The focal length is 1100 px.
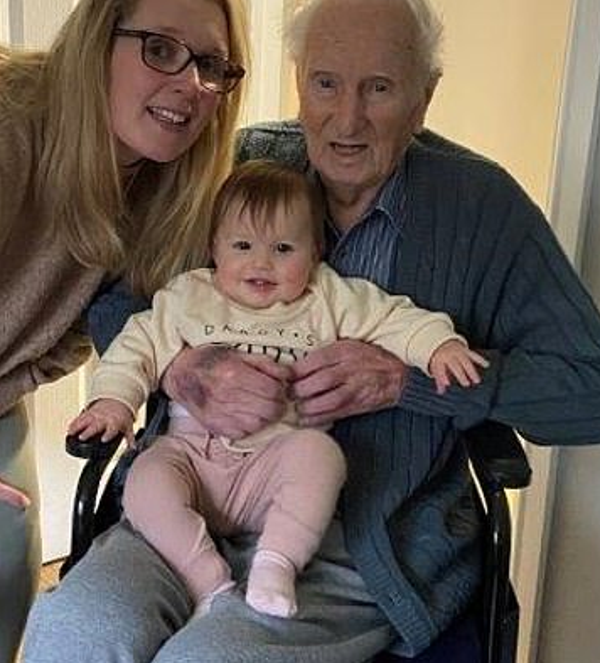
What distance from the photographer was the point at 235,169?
1.54 m

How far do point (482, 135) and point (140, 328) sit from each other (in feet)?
6.60

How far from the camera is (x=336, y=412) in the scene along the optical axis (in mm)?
1395

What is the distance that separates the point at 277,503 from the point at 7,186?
1.69 ft

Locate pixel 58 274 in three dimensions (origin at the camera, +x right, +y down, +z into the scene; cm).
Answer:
(-33, -8, 150)

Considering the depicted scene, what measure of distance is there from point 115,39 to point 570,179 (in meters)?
0.74

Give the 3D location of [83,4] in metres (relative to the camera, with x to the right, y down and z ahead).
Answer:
(-0.28, -0.42, 1.42)

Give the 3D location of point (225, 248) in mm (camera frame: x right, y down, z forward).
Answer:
(-100, -109, 1460)

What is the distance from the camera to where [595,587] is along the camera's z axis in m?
1.80

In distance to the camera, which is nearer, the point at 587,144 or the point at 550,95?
the point at 587,144

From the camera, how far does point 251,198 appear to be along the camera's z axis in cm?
145

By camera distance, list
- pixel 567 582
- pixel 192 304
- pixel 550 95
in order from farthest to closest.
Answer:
pixel 550 95
pixel 567 582
pixel 192 304

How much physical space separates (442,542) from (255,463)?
25 centimetres

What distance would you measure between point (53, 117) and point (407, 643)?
792 millimetres

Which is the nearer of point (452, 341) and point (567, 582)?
point (452, 341)

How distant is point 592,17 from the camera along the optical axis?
1.68m

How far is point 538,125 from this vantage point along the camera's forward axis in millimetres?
3303

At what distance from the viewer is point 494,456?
4.27 ft

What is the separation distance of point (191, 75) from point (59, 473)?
3.94 feet

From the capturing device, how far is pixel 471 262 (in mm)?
1468

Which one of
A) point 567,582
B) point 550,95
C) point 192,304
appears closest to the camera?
point 192,304

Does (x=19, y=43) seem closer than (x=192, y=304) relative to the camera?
No

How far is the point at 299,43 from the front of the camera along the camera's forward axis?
1533 millimetres
